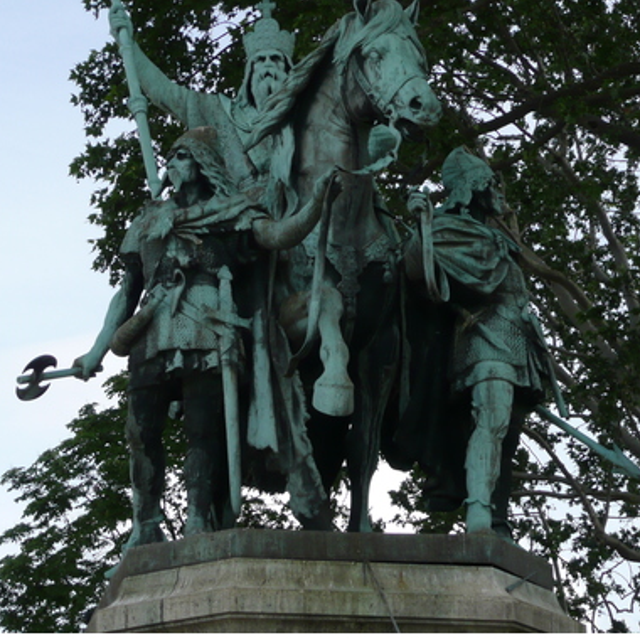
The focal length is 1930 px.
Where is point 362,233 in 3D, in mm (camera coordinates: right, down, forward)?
(221, -447, 9932)

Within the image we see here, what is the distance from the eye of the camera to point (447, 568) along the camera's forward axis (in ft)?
31.3

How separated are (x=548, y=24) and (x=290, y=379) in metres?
9.72

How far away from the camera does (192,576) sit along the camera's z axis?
932cm

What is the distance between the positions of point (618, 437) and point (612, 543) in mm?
1144

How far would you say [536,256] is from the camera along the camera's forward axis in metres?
21.2

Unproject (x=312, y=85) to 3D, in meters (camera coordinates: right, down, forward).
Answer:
(-0.04, -1.24, 10.12)

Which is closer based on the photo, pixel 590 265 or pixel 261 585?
pixel 261 585

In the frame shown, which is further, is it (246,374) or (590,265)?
(590,265)

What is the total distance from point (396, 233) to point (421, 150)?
28.9 ft

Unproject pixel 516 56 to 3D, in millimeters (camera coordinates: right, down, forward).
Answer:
(1965, -2638, 19265)

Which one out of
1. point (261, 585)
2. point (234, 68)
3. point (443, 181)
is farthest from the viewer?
point (234, 68)

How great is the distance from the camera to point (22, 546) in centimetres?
2119

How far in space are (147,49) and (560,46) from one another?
13.2 ft

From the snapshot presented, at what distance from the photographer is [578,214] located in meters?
21.9

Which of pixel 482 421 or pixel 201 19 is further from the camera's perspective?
pixel 201 19

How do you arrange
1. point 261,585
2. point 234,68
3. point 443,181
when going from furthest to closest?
1. point 234,68
2. point 443,181
3. point 261,585

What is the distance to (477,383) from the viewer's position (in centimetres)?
1031

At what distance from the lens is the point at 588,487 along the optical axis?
21340 mm

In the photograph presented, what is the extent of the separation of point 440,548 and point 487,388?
1.07m

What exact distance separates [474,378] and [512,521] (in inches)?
431

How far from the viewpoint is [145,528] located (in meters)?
10.2

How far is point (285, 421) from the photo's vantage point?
9975mm
